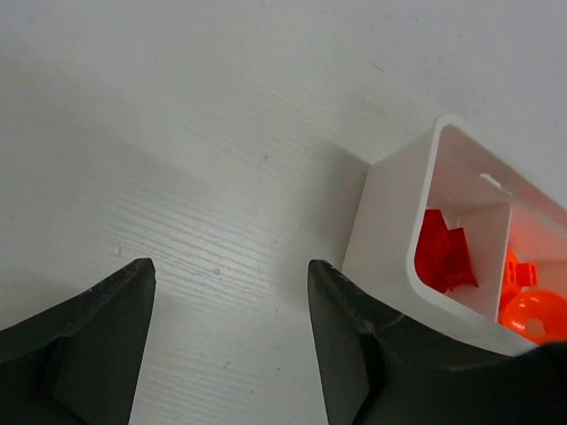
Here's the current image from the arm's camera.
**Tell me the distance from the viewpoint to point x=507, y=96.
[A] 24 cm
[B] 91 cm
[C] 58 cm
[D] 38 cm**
D

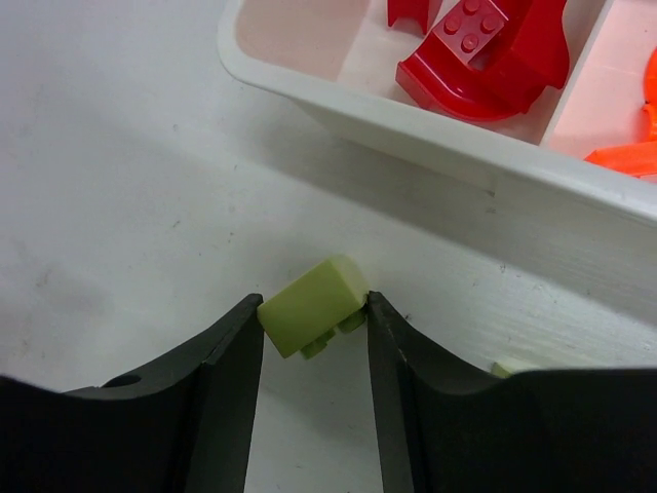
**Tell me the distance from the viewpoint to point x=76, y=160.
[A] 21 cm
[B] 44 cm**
A

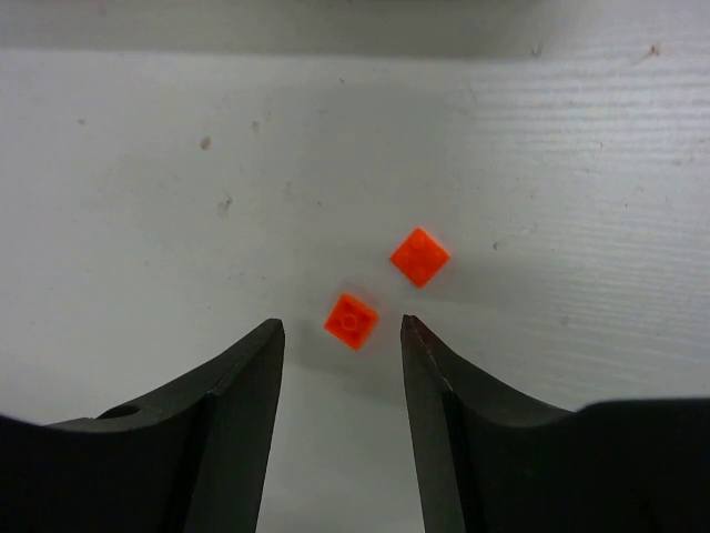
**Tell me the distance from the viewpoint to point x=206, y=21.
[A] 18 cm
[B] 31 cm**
A

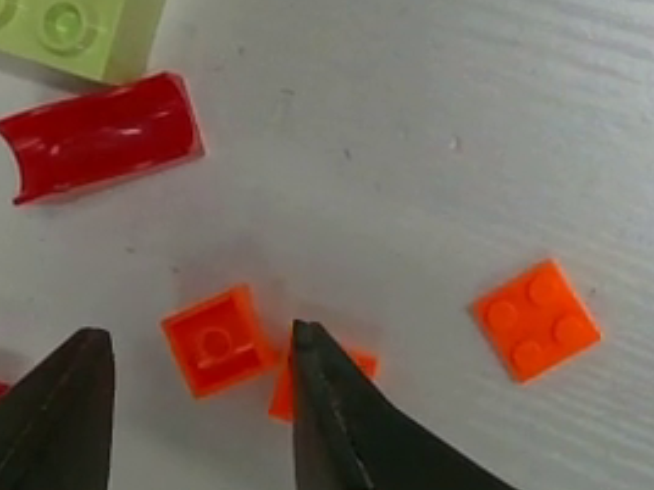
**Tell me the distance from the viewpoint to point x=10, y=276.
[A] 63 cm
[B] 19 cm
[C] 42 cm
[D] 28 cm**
B

